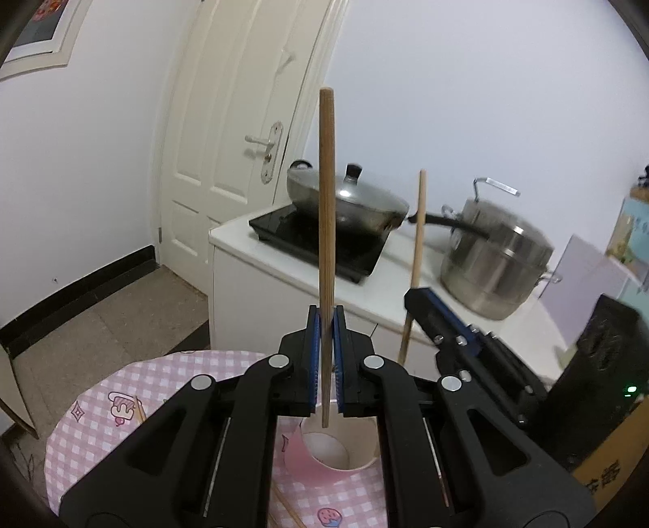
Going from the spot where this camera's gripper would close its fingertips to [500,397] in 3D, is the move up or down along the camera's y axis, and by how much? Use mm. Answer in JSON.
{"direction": "down", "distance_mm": 34}

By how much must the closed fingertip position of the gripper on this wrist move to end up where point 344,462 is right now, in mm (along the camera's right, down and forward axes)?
(23, 227, 97)

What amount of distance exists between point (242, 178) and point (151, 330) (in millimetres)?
889

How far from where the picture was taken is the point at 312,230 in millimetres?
570

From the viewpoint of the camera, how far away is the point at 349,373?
0.248 ft

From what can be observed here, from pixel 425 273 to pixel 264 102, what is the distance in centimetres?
84.8

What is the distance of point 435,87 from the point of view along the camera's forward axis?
2.094ft

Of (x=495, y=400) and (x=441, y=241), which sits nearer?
(x=495, y=400)

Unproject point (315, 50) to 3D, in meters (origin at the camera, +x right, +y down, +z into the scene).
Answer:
(-0.042, -0.729, 0.706)

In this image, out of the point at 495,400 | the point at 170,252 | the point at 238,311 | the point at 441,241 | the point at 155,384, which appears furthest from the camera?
the point at 170,252

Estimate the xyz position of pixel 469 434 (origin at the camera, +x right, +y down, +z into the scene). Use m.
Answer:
(0.036, 0.046, 0.043)

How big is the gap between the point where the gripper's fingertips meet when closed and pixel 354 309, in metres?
0.321

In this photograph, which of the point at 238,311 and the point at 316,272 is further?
the point at 238,311

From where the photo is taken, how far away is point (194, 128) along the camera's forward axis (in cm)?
100.8

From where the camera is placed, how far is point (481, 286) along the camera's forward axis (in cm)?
48.2

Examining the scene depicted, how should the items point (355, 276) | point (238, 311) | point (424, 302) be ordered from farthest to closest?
1. point (238, 311)
2. point (355, 276)
3. point (424, 302)

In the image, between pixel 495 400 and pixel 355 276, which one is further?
pixel 355 276

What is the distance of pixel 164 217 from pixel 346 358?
1580mm

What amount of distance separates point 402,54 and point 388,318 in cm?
81.7

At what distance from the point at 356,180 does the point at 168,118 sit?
3.841ft

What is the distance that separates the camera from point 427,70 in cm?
62.3

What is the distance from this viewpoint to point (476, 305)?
0.500 meters

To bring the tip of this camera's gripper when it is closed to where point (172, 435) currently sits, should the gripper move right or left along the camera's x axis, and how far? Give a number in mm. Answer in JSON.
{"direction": "left", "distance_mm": 44}

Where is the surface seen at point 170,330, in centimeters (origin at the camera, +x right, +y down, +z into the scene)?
(-79.6, 40.6, 106.1)

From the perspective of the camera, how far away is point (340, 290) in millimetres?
462

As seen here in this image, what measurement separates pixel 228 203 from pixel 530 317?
127.7 centimetres

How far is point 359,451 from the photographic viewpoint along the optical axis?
0.212 metres
